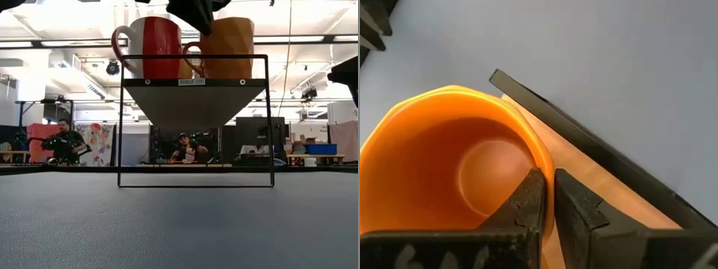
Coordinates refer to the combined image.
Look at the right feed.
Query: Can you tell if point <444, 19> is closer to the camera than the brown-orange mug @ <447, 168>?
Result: Nope
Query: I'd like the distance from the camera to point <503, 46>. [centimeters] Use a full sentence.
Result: Measured from the camera, point <503, 46> is 35.3 centimetres away.
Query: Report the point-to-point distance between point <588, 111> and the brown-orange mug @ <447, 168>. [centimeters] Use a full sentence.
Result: The segment joining point <588, 111> and the brown-orange mug @ <447, 168> has a length of 22.5 centimetres.
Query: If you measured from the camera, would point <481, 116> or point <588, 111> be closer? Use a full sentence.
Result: Out of point <481, 116> and point <588, 111>, closest to the camera is point <481, 116>.
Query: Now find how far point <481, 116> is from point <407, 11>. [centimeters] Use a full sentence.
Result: Point <481, 116> lies at a distance from point <407, 11> of about 38.1 centimetres.
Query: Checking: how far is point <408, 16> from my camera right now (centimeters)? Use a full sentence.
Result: Along the camera's viewing axis, point <408, 16> is 38.9 centimetres out.
